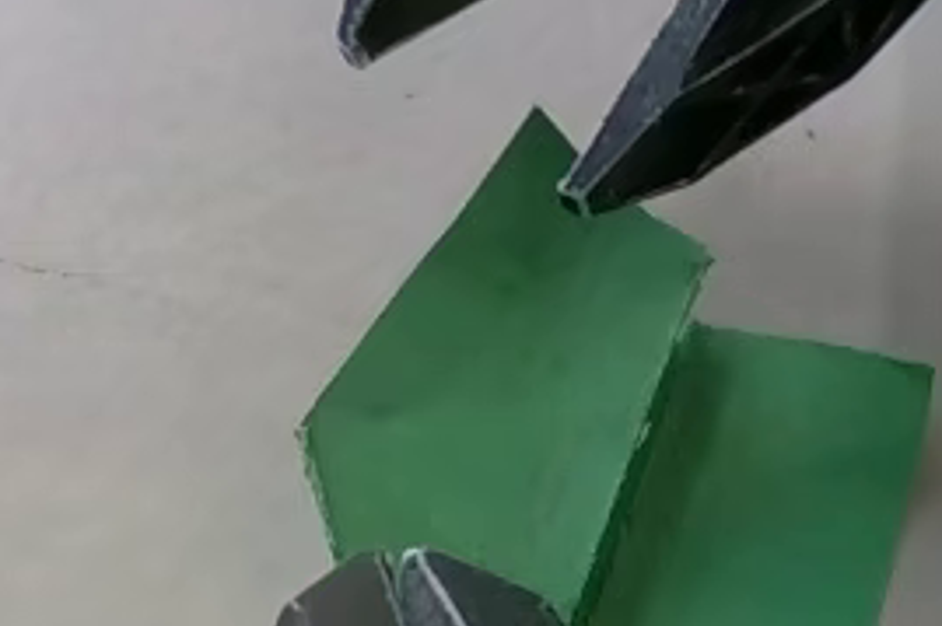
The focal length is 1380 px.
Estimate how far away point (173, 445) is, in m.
0.191
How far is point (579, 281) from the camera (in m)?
0.202
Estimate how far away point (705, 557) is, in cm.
18.6
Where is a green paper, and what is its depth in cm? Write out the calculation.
Pixel: (474, 435)
Opposite edges: (382, 314), (654, 407)
Size in the image = sqrt((654 - 382)**2 + (407 - 314)**2) = 287 px
Actual size ~ 4.0 cm
Distance from the camera = focal length * actual size / size in the image = 1380 * 4.0 / 287 = 19.2 cm
